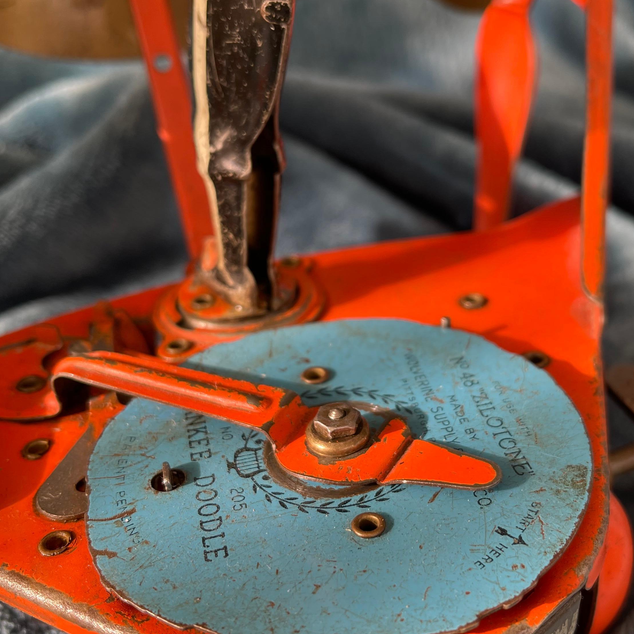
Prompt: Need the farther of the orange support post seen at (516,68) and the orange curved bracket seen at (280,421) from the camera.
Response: The orange support post

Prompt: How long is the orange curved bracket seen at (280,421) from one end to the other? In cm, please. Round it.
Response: 9 cm

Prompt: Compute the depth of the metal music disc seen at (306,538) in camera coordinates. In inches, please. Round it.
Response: 10 in

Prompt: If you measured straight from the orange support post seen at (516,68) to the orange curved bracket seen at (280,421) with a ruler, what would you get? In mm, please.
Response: 155 mm

